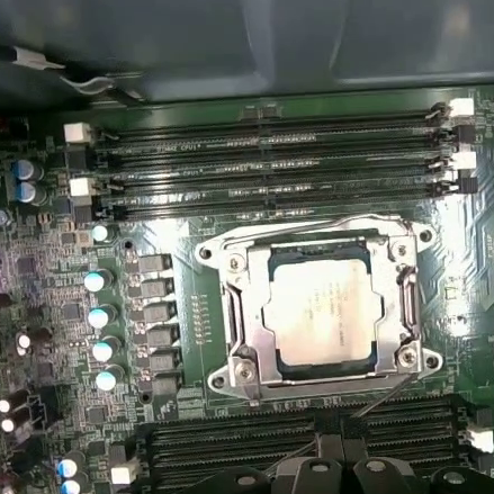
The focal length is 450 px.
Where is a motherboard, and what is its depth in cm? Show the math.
Location: (192, 278)
Edges: (294, 97), (297, 449)
Apparent size = sqrt((297 - 294)^2 + (449 - 97)^2) = 352 px
Actual size ≈ 15.2 cm
Distance from the camera = focal length * actual size / apparent size = 450 * 15.2 / 352 = 19.4 cm
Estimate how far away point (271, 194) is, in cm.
18.9
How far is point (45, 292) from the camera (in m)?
0.19
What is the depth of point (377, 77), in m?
0.18
